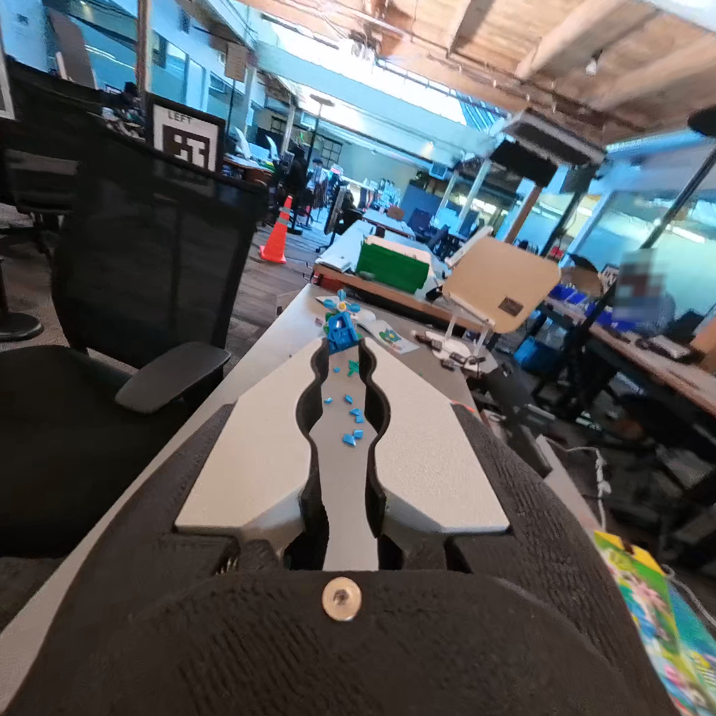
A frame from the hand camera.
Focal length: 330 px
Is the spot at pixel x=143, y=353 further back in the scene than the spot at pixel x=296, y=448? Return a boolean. True
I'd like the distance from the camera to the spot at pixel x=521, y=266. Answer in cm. 101.1
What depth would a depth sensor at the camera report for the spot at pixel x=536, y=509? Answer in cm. 6.7
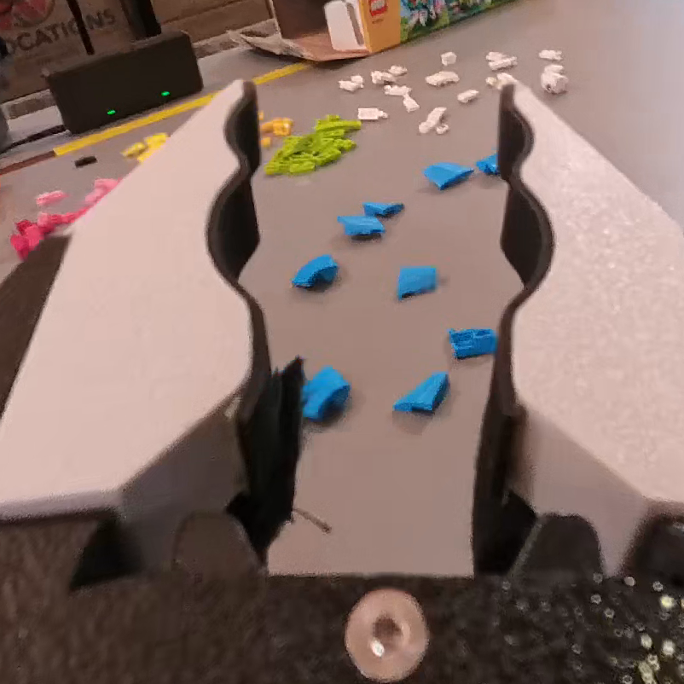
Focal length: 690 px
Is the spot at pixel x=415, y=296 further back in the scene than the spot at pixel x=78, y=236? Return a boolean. True
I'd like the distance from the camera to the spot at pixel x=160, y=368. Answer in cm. 7.9
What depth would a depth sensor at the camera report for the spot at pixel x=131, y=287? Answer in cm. 8.7
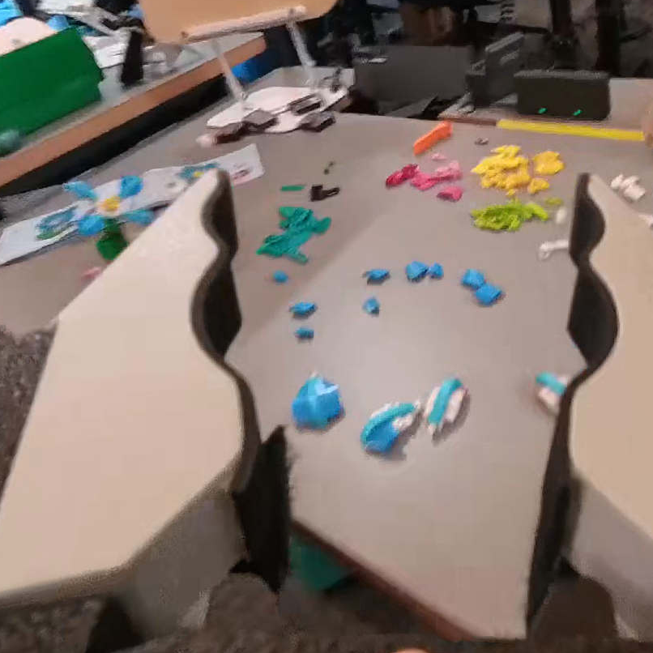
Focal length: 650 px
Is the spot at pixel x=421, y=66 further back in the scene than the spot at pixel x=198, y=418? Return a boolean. True
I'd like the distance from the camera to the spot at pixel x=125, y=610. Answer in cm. 6.9
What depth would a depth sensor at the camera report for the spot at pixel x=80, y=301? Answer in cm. 10.0
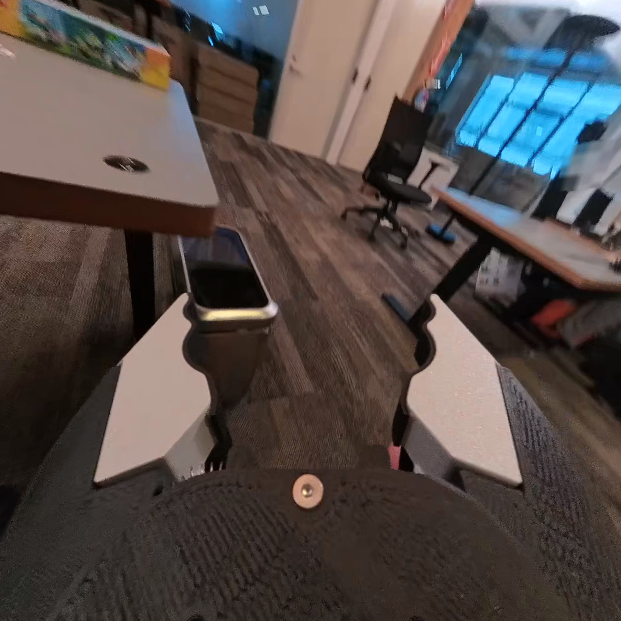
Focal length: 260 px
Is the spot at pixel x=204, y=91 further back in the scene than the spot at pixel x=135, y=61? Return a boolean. True
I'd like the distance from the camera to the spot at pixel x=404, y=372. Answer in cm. 119.7
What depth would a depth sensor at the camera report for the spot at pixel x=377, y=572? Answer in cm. 4.1
